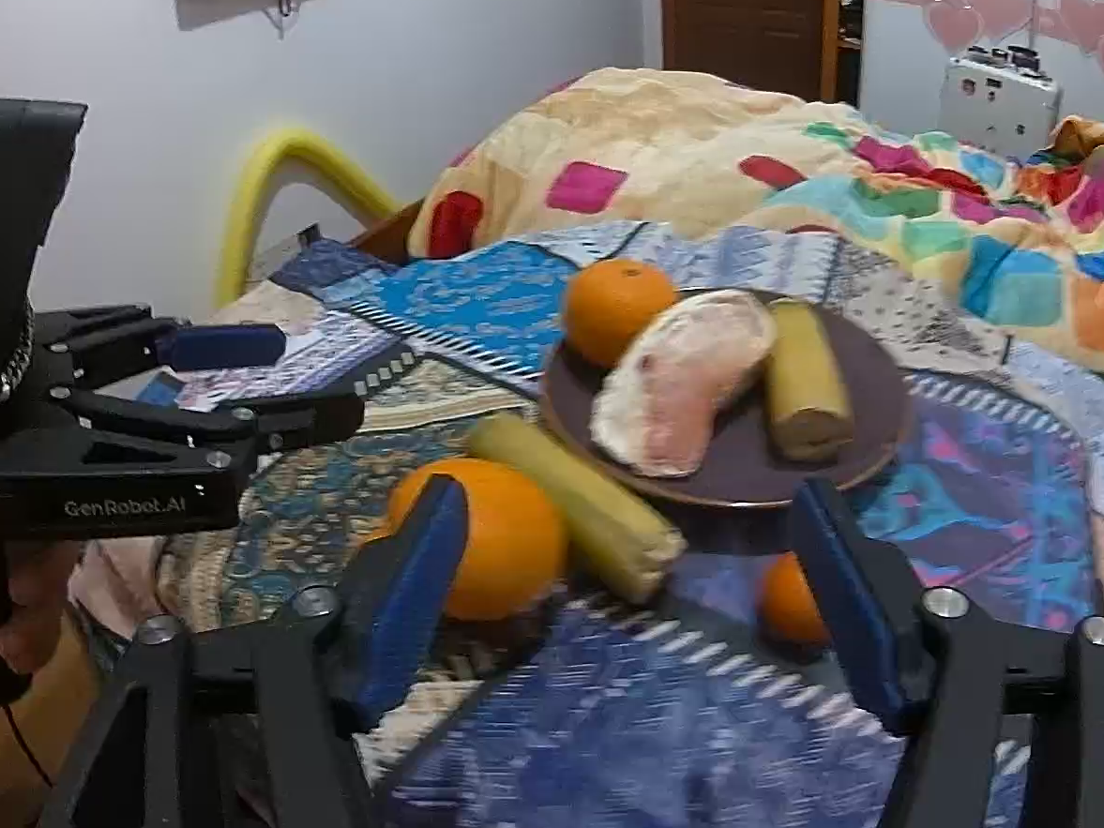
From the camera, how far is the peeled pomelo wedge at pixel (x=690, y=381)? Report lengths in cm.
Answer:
Somewhere near 26.7 centimeters.
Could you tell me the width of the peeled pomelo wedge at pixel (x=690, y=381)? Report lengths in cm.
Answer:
My estimate is 5.7 centimeters.
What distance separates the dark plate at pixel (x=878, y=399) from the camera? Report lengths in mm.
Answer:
Somewhere near 284 millimeters.
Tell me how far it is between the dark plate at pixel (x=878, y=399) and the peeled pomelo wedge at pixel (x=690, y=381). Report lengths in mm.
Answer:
The distance is about 104 millimeters.
